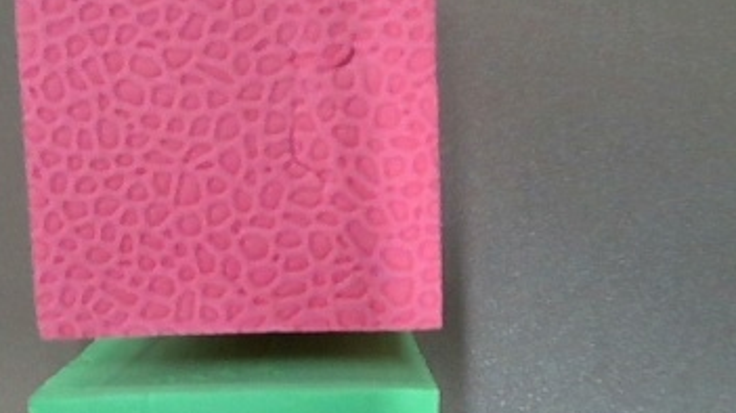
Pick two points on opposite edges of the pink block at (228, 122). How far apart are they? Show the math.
Real span ≈ 5.6 cm
Endpoints: (23, 128), (436, 117)
Span in the image = √((436 - 23)² + (128 - 117)²) = 413 px
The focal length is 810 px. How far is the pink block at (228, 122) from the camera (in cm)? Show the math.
Depth = focal length · real span / span in the image = 810 · 5.6 / 413 = 11.0 cm
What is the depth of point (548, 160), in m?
0.174
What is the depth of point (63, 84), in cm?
11.0
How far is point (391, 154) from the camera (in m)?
0.109
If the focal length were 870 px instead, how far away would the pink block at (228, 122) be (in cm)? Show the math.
Depth = focal length · real span / span in the image = 870 · 5.6 / 413 = 11.8 cm
